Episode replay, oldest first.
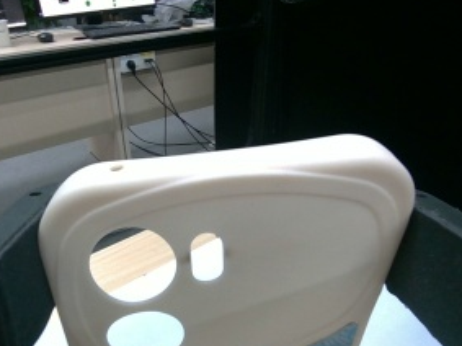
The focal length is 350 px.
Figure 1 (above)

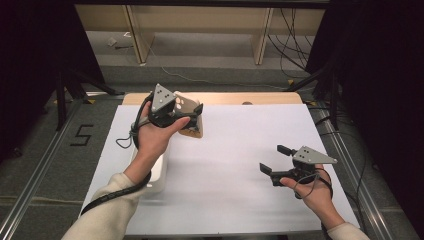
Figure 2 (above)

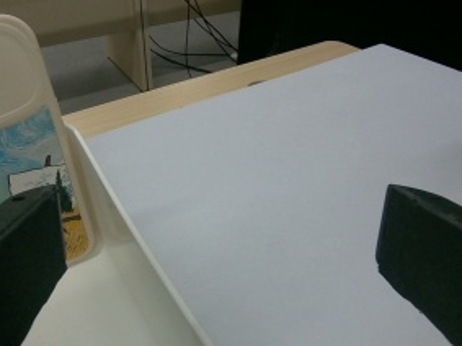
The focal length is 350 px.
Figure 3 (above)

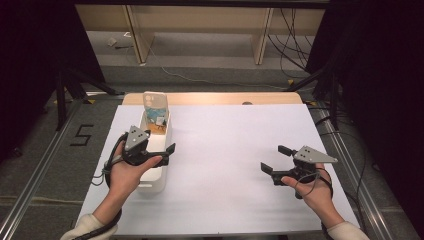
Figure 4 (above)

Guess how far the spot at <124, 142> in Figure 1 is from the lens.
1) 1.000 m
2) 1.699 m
2
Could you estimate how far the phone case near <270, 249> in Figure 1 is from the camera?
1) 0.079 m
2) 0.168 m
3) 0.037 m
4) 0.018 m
1
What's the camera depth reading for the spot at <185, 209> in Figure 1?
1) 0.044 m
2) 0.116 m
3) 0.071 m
3
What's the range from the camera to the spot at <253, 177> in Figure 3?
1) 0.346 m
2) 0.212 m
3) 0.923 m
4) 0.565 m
1
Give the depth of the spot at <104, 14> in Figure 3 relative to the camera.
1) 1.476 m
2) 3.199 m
1
